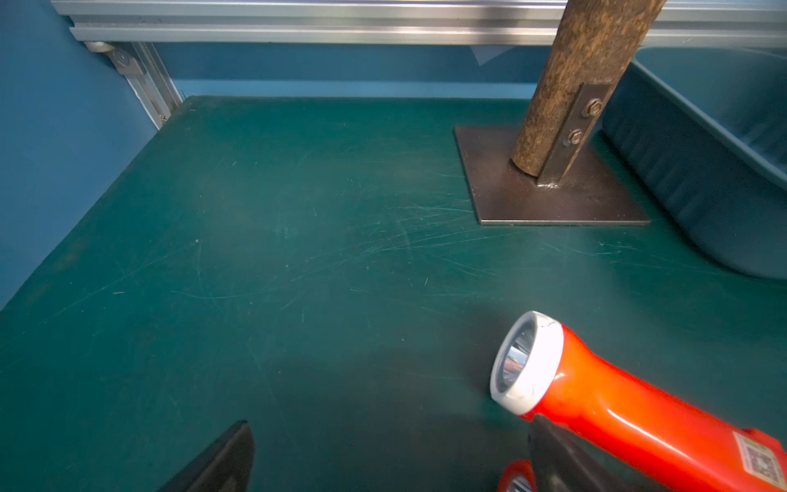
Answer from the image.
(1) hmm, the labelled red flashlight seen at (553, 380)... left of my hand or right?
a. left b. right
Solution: b.
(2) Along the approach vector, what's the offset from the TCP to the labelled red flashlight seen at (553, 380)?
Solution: 0.015m
